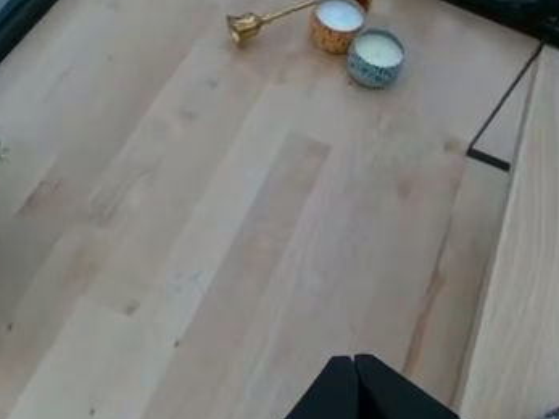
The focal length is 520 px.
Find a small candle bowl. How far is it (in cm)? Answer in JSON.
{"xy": [376, 52], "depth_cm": 57.4}
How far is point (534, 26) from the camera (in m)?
0.658
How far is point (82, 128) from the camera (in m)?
0.515
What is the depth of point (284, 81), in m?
0.574
